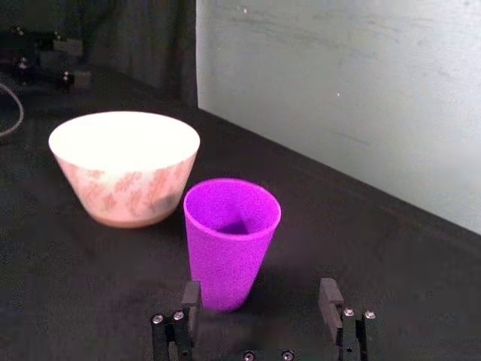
is the cup @ (229, 241) thinner than 10 centimeters across
True or false?

True.

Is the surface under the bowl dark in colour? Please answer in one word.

Yes

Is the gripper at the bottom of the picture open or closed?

It's open

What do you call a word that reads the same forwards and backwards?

A palindrome

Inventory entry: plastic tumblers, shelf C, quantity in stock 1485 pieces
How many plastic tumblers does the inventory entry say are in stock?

The entry lists 1485 plastic tumblers in stock.

To pick up the bowl @ (124, 169), how wide is it across, in centimetres?

10.7 centimeters.

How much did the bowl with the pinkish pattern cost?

The photo doesn't show what the bowl cost, so I can't tell.

